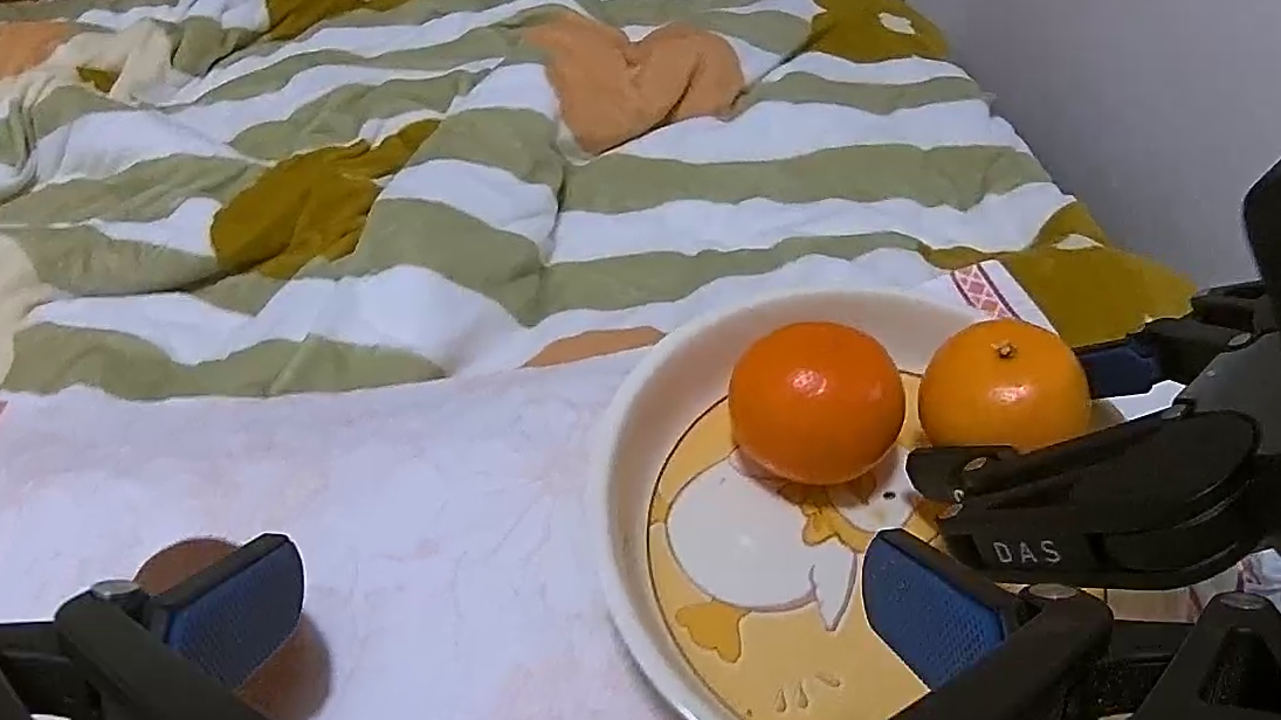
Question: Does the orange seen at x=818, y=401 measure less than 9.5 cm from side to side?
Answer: Yes

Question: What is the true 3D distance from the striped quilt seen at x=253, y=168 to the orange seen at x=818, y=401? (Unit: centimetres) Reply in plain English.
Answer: Somewhere around 61.0 cm.

